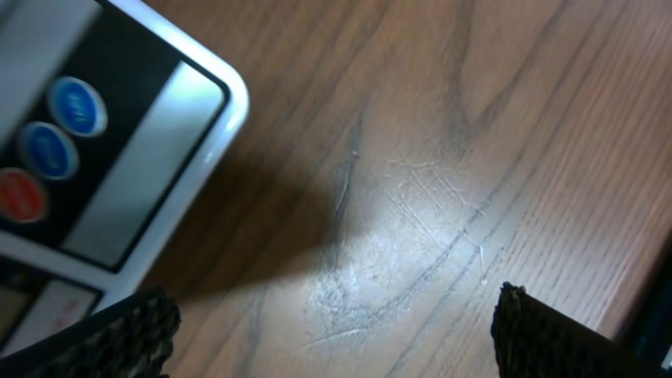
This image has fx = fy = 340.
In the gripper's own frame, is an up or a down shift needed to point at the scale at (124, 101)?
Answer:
up
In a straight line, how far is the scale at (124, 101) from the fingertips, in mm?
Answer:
84
